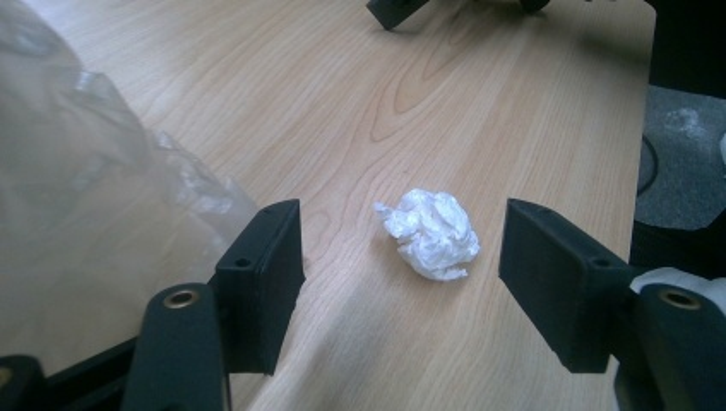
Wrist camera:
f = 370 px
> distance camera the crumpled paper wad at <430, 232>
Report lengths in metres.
0.143 m.
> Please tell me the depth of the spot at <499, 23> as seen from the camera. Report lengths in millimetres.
289 mm.
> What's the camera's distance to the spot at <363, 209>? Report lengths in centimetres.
17.6 cm.
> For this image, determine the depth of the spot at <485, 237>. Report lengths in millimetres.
172 mm.
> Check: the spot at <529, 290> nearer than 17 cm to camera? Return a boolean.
True
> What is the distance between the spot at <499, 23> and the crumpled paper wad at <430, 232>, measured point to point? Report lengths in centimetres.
22.6 cm.
